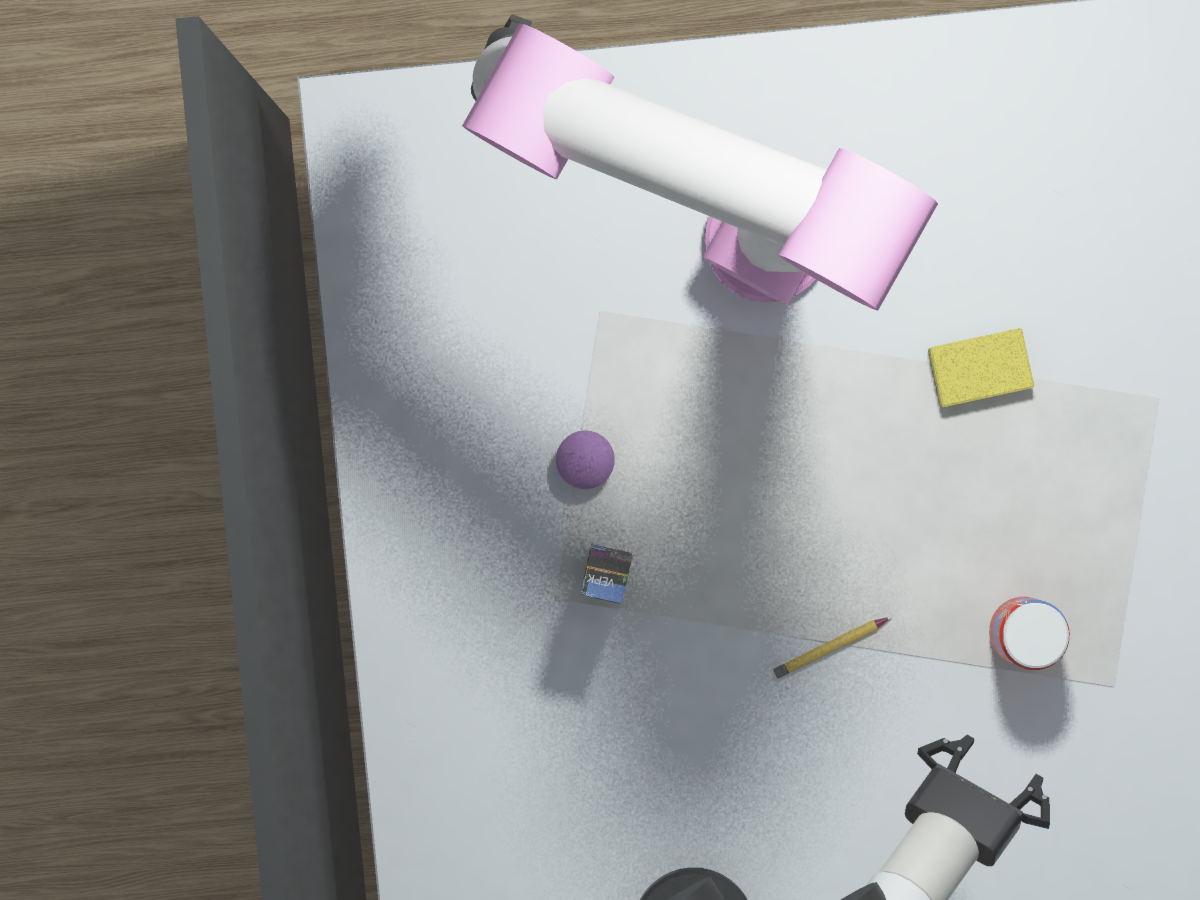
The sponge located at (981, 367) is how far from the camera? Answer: 15.6 feet.
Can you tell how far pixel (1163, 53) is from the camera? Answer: 15.7 feet.
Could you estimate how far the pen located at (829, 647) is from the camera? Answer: 15.7 feet.
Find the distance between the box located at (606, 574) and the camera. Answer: 15.1 feet.
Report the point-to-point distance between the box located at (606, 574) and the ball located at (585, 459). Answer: 0.6 feet.
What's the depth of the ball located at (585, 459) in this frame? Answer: 15.5 feet.
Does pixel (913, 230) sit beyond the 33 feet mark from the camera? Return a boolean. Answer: False
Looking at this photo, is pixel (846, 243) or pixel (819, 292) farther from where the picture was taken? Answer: Pixel (819, 292).
